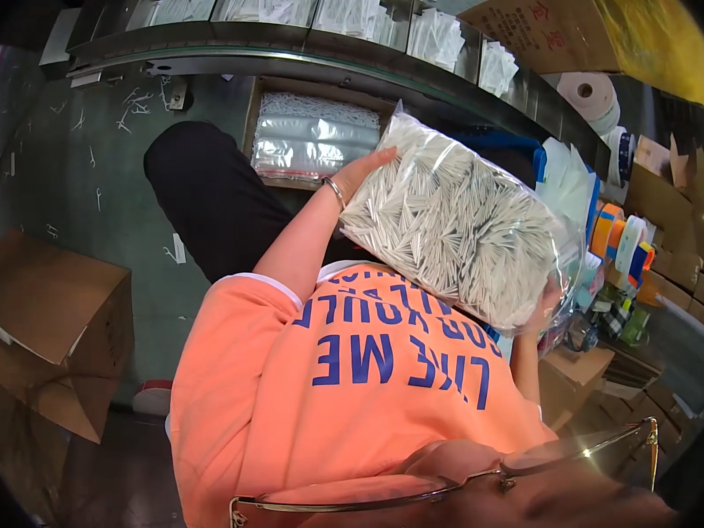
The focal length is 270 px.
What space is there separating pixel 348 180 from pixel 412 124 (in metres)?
0.123

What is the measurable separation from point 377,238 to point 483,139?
43.6 cm

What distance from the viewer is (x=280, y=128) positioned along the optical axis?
585 mm

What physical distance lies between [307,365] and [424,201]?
264 millimetres

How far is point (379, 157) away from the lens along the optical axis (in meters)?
0.351

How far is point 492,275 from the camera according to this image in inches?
13.23

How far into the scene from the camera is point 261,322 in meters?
0.246

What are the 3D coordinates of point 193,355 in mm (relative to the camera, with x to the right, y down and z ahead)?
(-139, 81, 199)

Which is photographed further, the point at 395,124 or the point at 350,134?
the point at 350,134

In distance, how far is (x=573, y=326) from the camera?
0.774 m

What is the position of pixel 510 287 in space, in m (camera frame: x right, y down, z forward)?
(0.223, 0.034, 0.334)

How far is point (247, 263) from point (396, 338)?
0.199m

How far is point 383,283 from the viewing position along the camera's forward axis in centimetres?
35.4

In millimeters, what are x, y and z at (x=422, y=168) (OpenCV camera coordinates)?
(97, -132, 350)

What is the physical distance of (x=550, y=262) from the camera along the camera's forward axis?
323mm

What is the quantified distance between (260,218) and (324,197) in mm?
97

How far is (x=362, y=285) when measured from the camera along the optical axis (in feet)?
1.159

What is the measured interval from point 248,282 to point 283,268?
49 mm

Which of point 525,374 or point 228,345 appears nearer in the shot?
point 228,345

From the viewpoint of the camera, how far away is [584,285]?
74.8 cm

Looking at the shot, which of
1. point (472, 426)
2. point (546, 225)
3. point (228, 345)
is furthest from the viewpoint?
point (546, 225)

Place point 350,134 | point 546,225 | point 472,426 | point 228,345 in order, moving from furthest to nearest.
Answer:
1. point 350,134
2. point 546,225
3. point 228,345
4. point 472,426

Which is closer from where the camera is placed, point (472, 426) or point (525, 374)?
point (472, 426)
